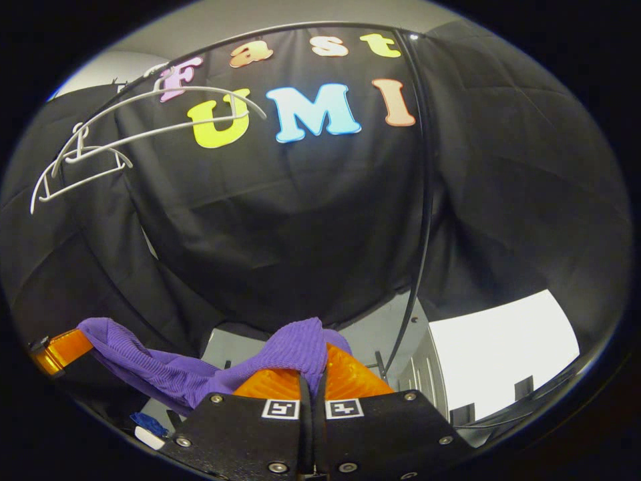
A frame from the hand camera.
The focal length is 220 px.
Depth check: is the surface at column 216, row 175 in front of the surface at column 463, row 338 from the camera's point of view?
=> No.
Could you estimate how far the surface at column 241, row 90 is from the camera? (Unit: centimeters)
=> ~67.6 cm.
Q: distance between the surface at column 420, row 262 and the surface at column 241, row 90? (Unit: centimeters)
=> ~101.9 cm.
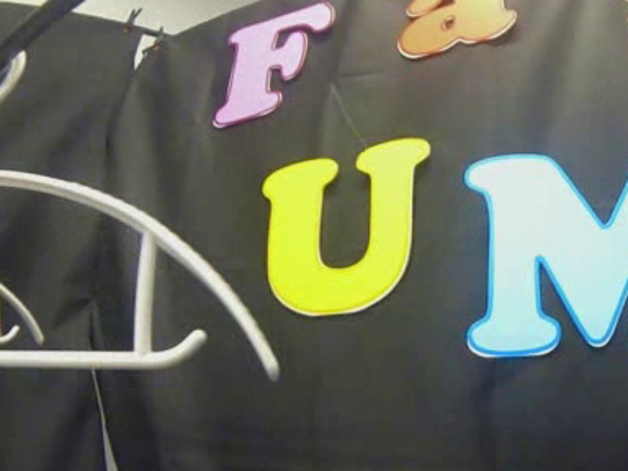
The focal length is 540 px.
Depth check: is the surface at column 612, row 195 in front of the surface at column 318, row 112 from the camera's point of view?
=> Yes.
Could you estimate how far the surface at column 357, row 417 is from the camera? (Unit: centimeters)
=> ~69.5 cm.
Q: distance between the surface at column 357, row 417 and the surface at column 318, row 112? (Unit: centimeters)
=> ~62.9 cm.
